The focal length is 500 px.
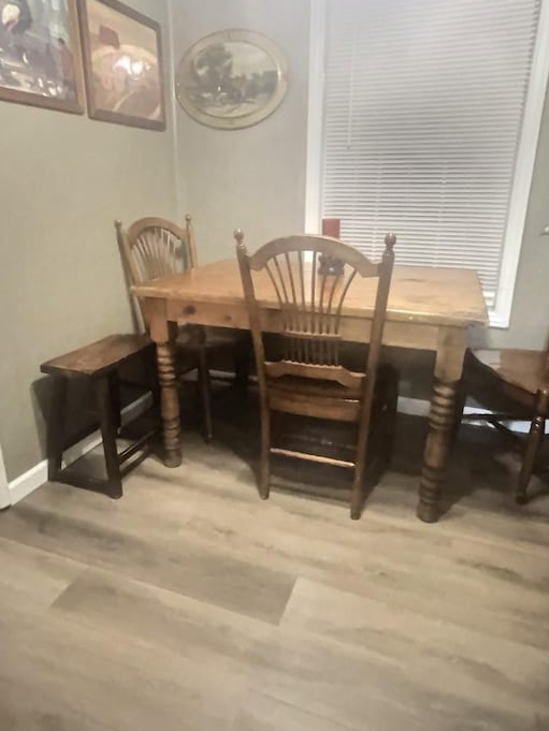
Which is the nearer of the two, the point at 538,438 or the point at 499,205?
the point at 538,438

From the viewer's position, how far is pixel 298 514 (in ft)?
6.32

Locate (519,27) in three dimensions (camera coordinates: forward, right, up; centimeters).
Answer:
(214, 108, 149)

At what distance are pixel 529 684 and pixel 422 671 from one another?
0.26 meters

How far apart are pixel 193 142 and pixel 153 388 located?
1415mm

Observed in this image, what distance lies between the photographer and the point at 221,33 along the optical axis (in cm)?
250

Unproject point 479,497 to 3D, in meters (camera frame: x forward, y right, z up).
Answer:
(2.03, 0.82, -0.52)

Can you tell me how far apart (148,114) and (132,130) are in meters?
0.17

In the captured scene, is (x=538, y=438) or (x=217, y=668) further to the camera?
(x=538, y=438)

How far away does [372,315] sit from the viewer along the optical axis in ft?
5.29

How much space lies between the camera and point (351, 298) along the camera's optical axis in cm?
175

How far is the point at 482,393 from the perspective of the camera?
262 cm

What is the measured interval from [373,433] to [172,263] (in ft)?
4.57

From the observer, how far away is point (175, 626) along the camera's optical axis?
145 centimetres

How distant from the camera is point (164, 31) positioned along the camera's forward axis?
2539mm

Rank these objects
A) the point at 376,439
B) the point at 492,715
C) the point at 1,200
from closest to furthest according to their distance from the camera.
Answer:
the point at 492,715
the point at 1,200
the point at 376,439

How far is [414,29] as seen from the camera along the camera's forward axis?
228cm

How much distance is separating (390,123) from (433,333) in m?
1.37

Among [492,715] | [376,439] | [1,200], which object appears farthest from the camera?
[376,439]

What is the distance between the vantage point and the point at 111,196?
2.28 metres

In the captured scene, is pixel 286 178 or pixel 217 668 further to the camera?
pixel 286 178

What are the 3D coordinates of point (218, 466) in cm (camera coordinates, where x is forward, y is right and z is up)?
(224, -25, -44)

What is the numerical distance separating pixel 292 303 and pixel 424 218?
4.04 ft
